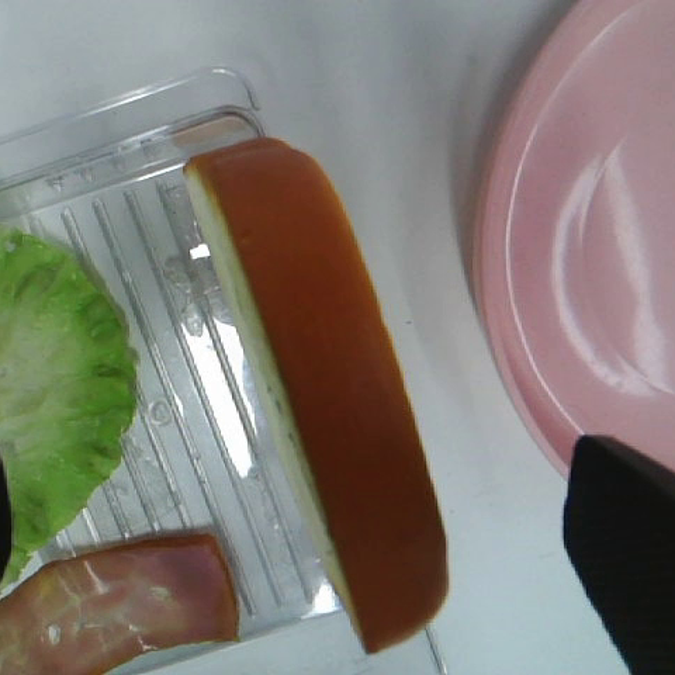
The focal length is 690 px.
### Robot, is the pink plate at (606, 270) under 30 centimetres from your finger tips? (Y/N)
Y

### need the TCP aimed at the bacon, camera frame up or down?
Direction: down.

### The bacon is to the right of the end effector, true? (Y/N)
N

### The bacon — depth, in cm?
The depth is 25.2 centimetres.

